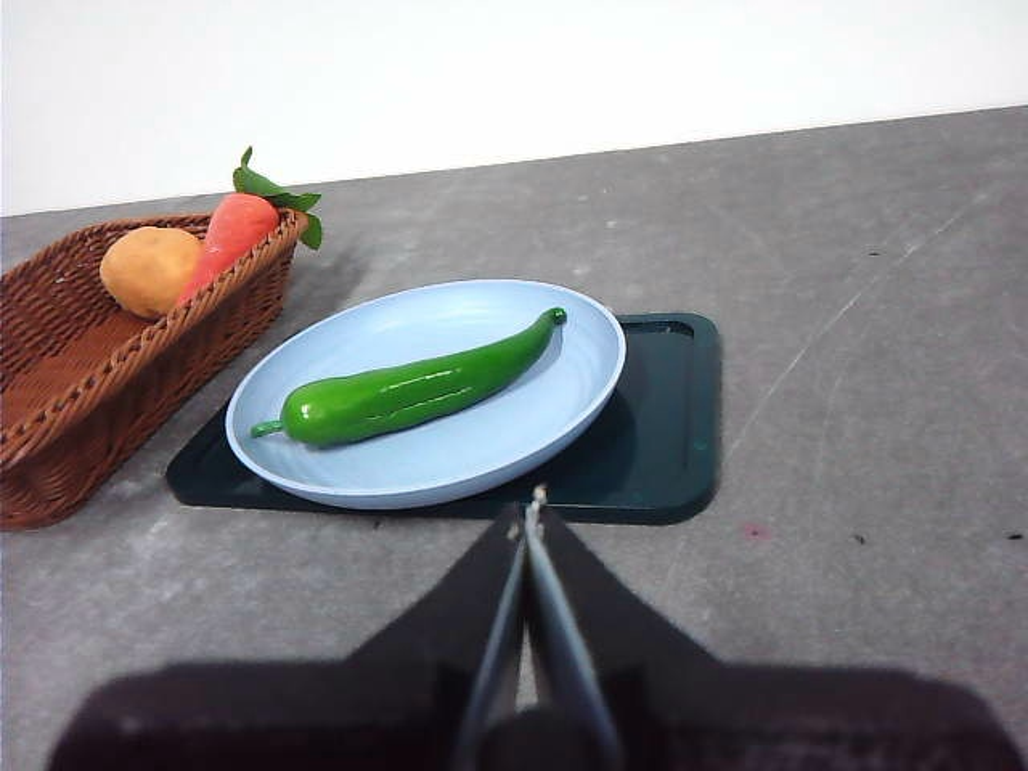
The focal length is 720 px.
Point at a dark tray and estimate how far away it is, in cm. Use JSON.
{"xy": [640, 466], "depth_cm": 31.9}
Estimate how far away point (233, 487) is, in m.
0.347
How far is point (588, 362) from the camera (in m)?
0.369
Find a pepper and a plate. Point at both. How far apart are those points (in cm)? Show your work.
Pepper: at (333, 410), depth: about 33.6 cm
Plate: at (447, 458), depth: about 33.6 cm
Gap across the image: about 5.7 cm
Depth gap = 33.6 - 33.6 = 0.0 cm
Straight-line distance = sqrt(gap across the image^2 + depth gap^2) = sqrt(5.7^2 + 0.0^2) = 5.7 cm
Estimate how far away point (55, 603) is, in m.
0.307
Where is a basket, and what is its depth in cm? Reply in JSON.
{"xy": [93, 376], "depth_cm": 33.7}
